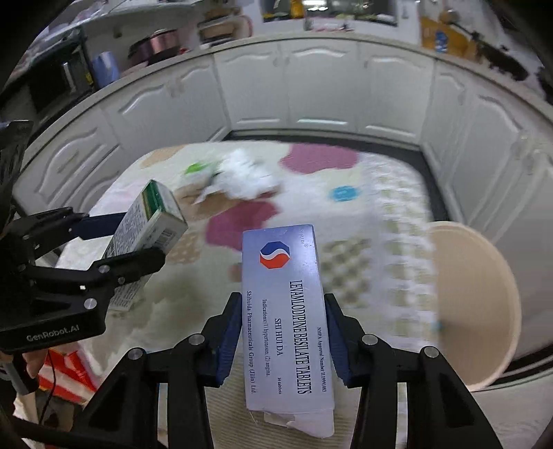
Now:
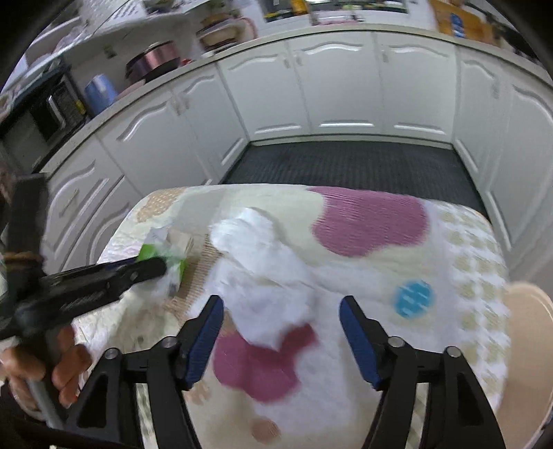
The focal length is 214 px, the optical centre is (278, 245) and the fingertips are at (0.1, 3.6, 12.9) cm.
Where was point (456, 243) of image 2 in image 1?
[380, 171]
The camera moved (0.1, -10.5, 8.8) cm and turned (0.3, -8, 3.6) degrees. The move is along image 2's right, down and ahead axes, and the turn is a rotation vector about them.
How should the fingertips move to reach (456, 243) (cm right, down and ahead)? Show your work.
Match in image 1: (380, 171)
Lens distortion: too large to triangulate
Depth ≈ 14.3 cm
Right of the camera ≈ 16.0 cm
Down from the camera ≈ -0.1 cm
Offset = (right, down, depth) - fingertips = (16.0, -0.1, 14.3) - (0.1, 3.6, 12.9) = (15.9, -3.7, 1.4) cm
Would closing now pinch that exact spot? no
